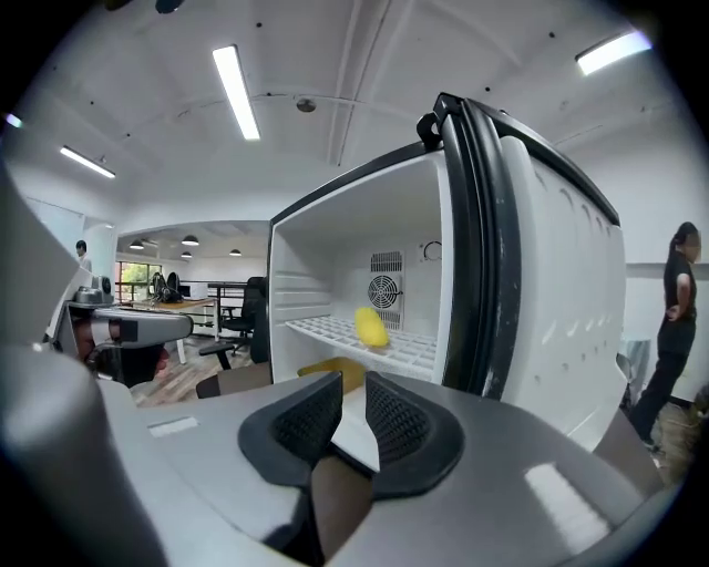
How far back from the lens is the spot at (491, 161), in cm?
Roughly 7.4 centimeters from the viewpoint.

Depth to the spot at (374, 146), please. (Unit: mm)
The camera is 2463 millimeters from the spot at (374, 146).

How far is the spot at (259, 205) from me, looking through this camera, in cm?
265.4 centimeters, roughly.

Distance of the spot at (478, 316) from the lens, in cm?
It's roughly 8.6 centimeters from the lens.

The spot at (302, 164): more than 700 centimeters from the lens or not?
Nope

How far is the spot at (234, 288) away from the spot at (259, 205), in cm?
Roughly 163.0 centimeters in a straight line.

